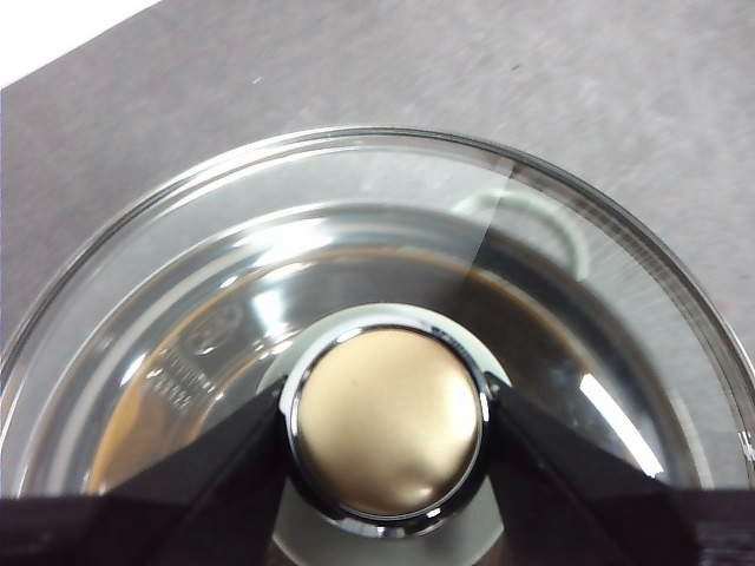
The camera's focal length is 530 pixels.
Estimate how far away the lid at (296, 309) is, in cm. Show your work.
Real size ≈ 21.1 cm
Endpoints: (32, 313), (711, 305)
Size in pixels = √((711 - 32)² + (313 - 305)²) = 679 px
Distance from the camera = focal length · real size / size in pixels = 530 · 21.1 / 679 = 16.5 cm
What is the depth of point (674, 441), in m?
0.173
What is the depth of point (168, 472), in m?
0.086
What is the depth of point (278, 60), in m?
0.474
